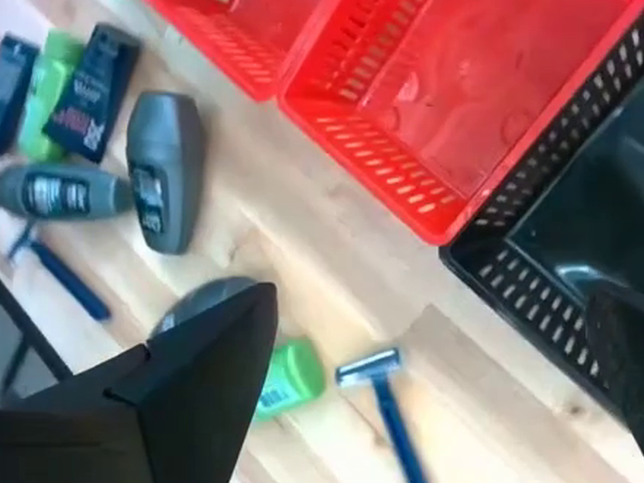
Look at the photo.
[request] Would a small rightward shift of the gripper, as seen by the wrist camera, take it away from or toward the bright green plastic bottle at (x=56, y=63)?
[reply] away from
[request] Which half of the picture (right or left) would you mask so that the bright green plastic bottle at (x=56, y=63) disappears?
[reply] left
